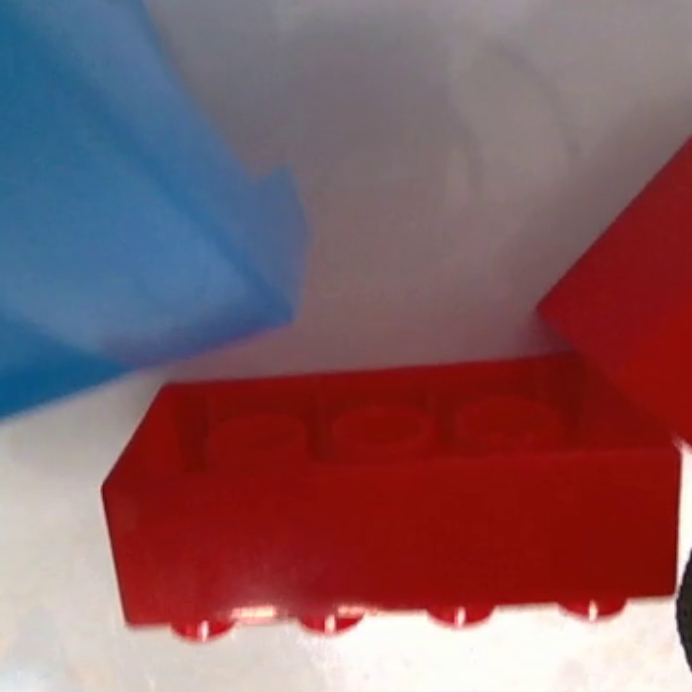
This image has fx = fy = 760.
Q1. Is the red lego located at (455,491) found on the right side of the jaws from the camera's view?
(a) Yes
(b) No
A1. a

Q2. Which direction, up or down in its own view, must the hand go to point right at the red lego located at (455,491)?
(a) up
(b) down
A2. a

